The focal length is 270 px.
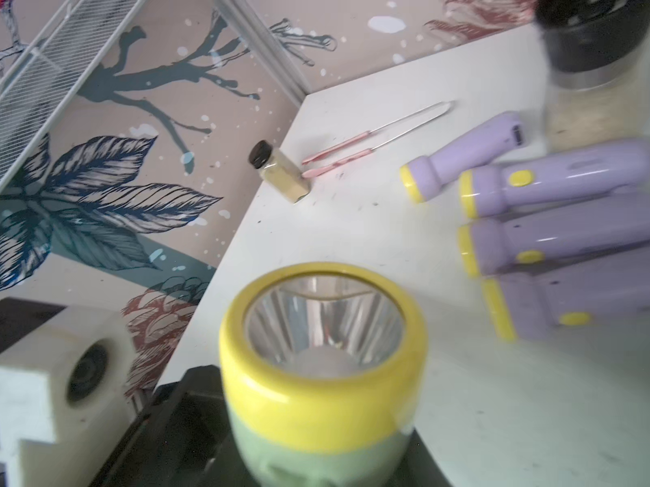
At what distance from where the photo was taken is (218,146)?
59.1cm

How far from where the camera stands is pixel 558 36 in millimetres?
171

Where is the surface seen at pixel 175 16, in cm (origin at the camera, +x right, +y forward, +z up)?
(-27.7, 49.9, 39.2)

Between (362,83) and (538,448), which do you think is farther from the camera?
(362,83)

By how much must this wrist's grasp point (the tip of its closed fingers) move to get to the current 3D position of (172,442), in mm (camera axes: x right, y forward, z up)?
(-75, 40, -42)

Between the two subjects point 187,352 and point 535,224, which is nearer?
point 535,224

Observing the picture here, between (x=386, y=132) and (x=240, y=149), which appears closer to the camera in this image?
(x=386, y=132)

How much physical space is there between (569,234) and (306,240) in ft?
1.015

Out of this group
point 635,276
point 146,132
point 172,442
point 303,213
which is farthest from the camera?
point 146,132

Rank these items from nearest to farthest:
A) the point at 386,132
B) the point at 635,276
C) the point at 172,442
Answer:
the point at 172,442 < the point at 635,276 < the point at 386,132

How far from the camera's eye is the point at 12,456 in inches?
3.33

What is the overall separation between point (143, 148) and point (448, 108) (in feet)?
1.705

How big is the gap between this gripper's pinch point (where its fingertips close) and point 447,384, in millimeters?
188

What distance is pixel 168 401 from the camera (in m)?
0.148

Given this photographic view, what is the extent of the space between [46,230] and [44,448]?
1.634 ft

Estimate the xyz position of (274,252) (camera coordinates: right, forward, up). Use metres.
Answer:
(-0.088, 0.470, -0.014)

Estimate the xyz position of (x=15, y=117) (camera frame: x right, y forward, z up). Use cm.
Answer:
(-41.9, 36.3, 16.0)

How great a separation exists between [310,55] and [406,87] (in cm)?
26.9

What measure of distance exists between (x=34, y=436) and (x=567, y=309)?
0.894ft

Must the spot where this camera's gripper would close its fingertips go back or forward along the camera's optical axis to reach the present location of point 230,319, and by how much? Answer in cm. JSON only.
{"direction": "back", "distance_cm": 3.4}

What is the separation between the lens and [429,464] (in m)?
0.061

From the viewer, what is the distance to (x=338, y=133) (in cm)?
50.3

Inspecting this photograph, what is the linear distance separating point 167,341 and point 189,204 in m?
0.279

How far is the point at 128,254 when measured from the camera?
0.513 m

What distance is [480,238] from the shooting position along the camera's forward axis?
0.227 meters

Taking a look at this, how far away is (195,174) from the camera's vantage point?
56.9cm

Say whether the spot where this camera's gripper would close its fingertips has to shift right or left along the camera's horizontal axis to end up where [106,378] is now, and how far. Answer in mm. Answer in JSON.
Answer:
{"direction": "left", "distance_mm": 85}
